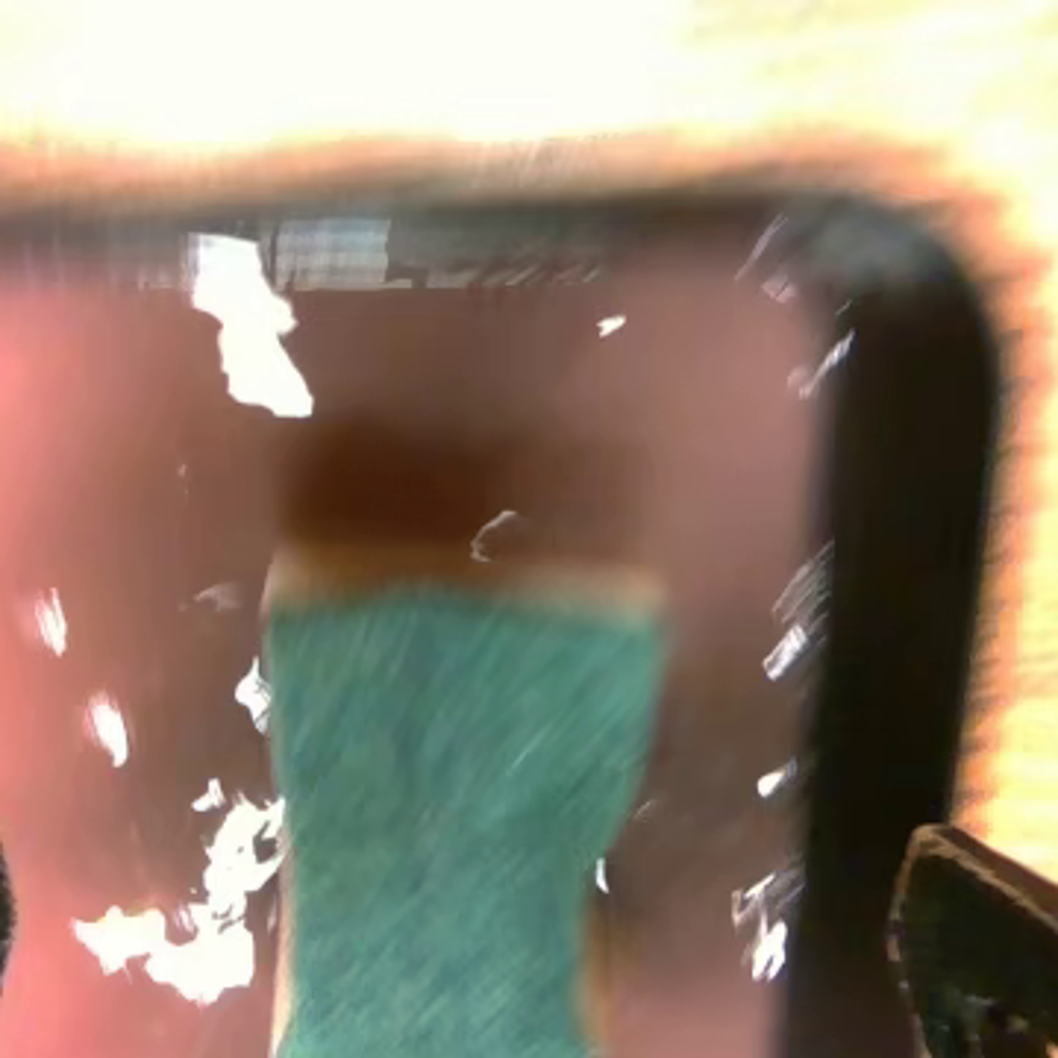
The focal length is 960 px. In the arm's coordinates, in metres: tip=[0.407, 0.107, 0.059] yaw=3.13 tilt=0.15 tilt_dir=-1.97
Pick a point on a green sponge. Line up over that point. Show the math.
Green sponge: pixel (462, 733)
Going straight down, the gripper lands at: (430, 641)
Error right in the image: about 0.005 m
Error up in the image: about -0.016 m
Image right, in the arm's axes = (cos(yaw), sin(yaw)) = (cos(3.13), sin(3.13)) = (-1.000, 0.012)
Image up, in the arm's axes = (-sin(yaw), cos(yaw)) = (-0.012, -1.000)
Move = error right * image right + error up * image up = 0.005 * (-1.000, 0.012) + (-0.016) * (-0.012, -1.000) = (-0.005, 0.016) m
New position = tip + move = (0.407, 0.107) + (-0.005, 0.016) = (0.402, 0.123) m
Length of the move = sqrt((-0.005)^2 + 0.016^2) = 0.017 m
Lined up before moving (within 0.02 m)? 0.017 < 0.02, so yes
